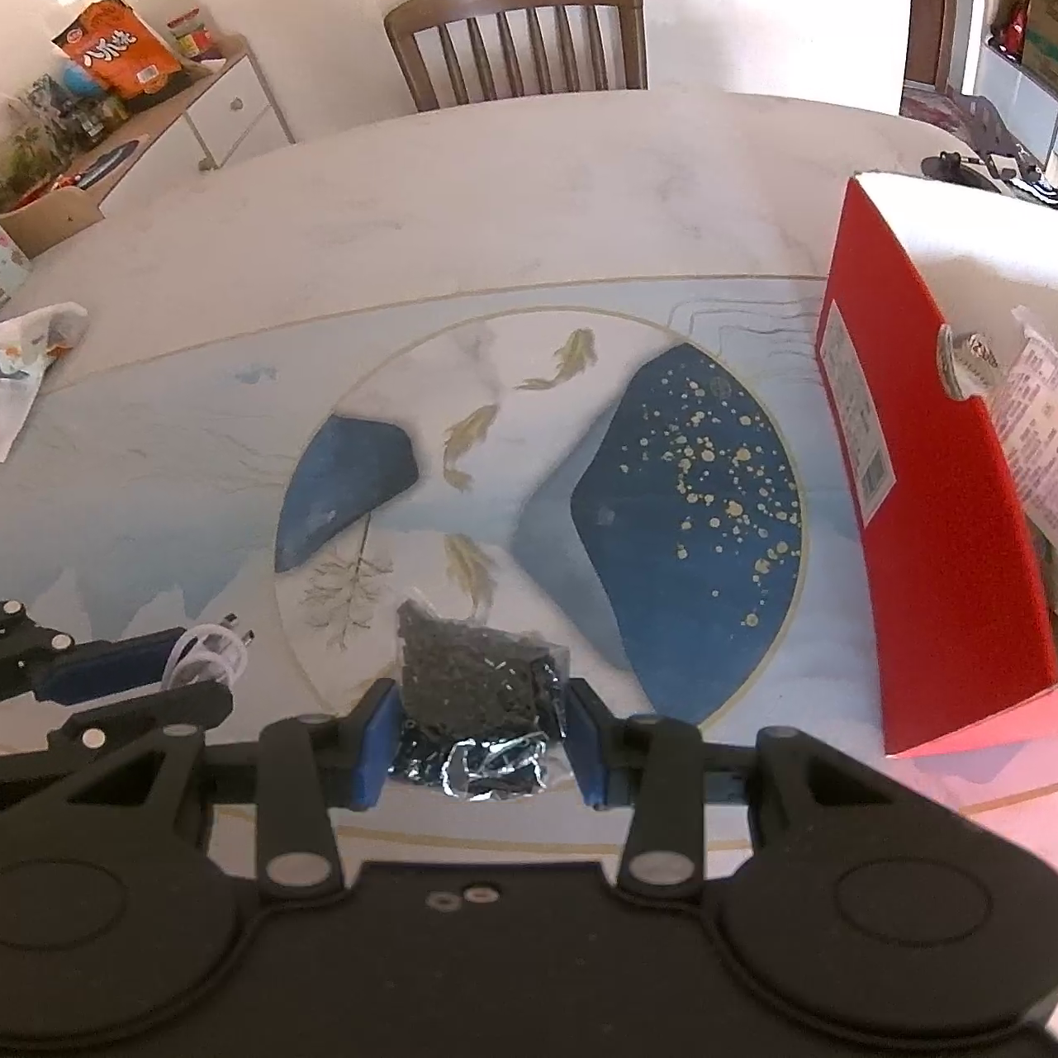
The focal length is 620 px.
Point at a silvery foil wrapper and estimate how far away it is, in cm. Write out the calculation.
Location: (480, 694)
Edge pixels: (476, 800), (482, 627)
Span in pixels = √((482 − 476)² + (800 − 627)²) = 173 px
Actual span ≈ 4.1 cm
Depth = focal length × actual span / span in pixels = 620 × 4.1 / 173 = 14.7 cm
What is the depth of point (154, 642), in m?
0.181
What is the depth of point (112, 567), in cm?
30.8
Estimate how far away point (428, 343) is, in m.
0.326
